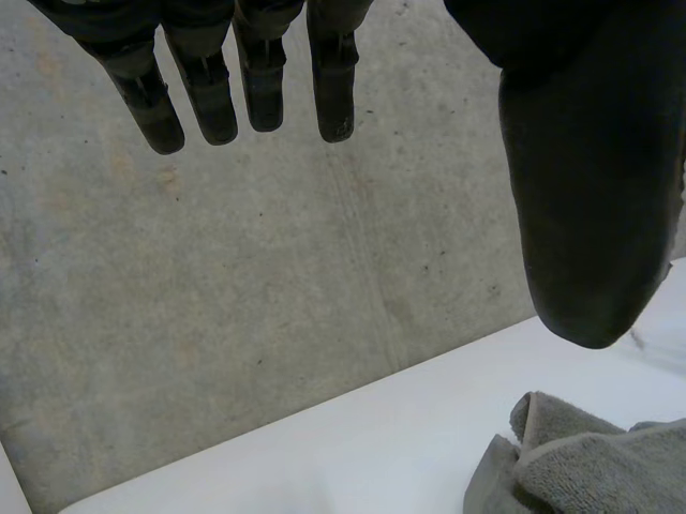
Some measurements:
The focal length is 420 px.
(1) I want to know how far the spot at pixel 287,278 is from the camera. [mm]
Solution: 657 mm
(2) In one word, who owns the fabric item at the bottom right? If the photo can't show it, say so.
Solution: Unknown
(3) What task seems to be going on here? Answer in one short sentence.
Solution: A robot hand seems to be reaching over a table to handle a grey towel.
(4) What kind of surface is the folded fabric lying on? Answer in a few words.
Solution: A smooth white tabletop
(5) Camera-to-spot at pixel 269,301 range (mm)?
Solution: 653 mm
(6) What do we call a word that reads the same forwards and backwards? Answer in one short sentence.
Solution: It is called a palindrome.
